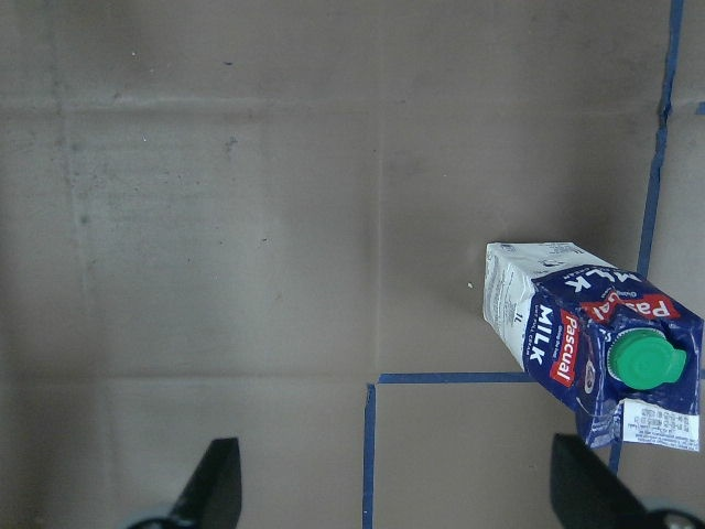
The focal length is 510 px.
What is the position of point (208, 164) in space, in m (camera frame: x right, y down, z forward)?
(-0.119, -0.081, 0.418)

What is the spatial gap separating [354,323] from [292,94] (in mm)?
199

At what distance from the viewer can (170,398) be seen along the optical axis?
46.5 centimetres

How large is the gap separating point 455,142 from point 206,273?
0.236 m

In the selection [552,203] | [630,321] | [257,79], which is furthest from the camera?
[552,203]

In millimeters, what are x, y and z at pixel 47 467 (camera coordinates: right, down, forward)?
(-288, 191, 479)

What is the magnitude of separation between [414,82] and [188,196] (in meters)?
0.205

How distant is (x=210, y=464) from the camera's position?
0.423 ft

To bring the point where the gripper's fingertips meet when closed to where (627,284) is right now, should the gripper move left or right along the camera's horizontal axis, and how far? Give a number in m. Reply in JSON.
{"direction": "right", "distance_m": 0.149}

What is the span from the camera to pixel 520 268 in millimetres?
362

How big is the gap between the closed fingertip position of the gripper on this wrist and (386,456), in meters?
0.347

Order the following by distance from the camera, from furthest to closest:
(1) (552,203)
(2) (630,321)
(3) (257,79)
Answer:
(1) (552,203), (3) (257,79), (2) (630,321)

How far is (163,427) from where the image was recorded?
472mm

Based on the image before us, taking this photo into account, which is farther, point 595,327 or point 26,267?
point 26,267

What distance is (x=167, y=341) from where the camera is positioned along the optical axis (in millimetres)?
452

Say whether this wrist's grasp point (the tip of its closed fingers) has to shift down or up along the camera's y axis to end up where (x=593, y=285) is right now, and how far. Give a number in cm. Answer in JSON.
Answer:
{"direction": "up", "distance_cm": 4.5}

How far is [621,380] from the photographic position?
26.6 cm

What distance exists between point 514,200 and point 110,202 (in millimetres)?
336

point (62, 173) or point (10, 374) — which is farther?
point (10, 374)

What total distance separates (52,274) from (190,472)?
0.717ft

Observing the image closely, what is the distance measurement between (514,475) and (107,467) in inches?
15.24

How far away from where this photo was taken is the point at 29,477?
1.577 ft

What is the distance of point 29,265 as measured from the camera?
0.433 m

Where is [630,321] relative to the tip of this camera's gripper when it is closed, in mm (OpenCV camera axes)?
(131, -28, 105)

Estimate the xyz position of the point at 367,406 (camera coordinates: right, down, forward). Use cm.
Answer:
(1.2, 13.0, 47.1)

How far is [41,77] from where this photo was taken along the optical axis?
15.71 inches

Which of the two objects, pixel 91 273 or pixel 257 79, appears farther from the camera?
pixel 91 273
